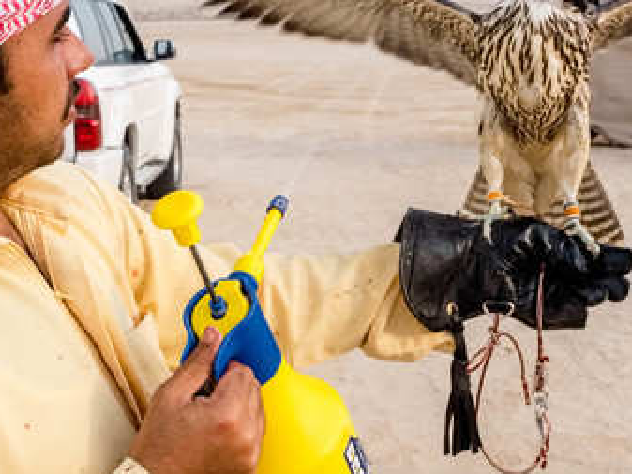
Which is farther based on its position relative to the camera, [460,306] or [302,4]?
[302,4]

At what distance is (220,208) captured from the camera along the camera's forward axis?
9.61 m

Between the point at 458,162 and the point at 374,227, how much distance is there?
400cm

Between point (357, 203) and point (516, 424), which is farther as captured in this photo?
point (357, 203)

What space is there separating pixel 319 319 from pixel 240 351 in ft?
1.57

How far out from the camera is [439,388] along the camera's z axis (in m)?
5.35

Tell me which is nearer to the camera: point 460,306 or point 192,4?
point 460,306

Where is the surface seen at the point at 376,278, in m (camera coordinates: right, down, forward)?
(0.10, 0.07, 1.83)

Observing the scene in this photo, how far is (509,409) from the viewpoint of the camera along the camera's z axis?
197 inches

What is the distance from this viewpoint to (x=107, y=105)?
22.8ft

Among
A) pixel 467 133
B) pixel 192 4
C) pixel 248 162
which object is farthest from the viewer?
pixel 192 4

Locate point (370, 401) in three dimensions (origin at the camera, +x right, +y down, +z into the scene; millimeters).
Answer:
(254, 779, 5183)

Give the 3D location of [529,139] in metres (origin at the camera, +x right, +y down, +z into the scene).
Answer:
(0.69, -0.32, 3.57)

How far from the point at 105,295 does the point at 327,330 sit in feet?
1.59

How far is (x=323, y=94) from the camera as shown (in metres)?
20.2

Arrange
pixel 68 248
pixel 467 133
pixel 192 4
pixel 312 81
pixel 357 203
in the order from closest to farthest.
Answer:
pixel 68 248
pixel 357 203
pixel 467 133
pixel 312 81
pixel 192 4

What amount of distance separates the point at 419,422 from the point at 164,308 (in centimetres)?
335

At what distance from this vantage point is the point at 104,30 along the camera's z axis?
312 inches

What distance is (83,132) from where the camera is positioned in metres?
6.42

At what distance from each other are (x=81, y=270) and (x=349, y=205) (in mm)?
8361

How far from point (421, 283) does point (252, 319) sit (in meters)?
0.55

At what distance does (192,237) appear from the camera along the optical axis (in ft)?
4.59

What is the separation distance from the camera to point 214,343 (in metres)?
1.29
